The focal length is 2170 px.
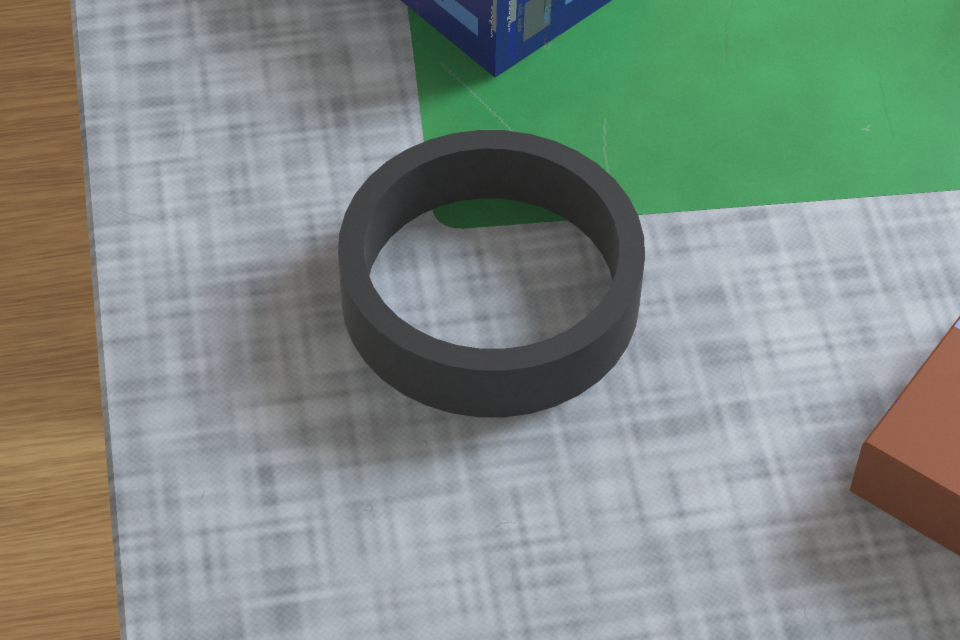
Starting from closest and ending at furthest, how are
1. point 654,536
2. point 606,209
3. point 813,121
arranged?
point 654,536, point 606,209, point 813,121

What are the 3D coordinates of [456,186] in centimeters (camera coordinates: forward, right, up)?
(67.9, -0.7, 4.2)

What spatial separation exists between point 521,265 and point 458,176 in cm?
3.4

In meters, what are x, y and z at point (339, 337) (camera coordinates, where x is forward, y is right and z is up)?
(0.654, -0.042, -0.005)

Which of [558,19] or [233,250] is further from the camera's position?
[558,19]

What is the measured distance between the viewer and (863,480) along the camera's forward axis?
2.014 ft

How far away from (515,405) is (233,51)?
17.3 centimetres

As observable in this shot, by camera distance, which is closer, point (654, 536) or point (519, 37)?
point (654, 536)

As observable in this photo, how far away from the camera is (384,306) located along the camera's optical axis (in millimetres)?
630

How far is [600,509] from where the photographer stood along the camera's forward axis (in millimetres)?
618

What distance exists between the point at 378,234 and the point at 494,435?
0.077 meters

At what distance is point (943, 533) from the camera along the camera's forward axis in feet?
1.991

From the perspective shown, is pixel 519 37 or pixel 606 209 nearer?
pixel 606 209

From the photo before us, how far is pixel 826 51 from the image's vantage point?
2.380 feet

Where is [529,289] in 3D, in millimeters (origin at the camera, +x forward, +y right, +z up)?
(665, 15, 9)

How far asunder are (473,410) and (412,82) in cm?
13.5

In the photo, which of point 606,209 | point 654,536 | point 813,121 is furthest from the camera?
point 813,121

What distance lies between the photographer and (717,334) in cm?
65.6

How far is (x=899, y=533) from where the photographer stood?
0.615 meters

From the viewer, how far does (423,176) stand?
668mm

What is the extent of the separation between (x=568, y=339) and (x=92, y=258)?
0.510 ft

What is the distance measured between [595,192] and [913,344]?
0.349 ft

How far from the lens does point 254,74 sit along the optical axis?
28.24 inches
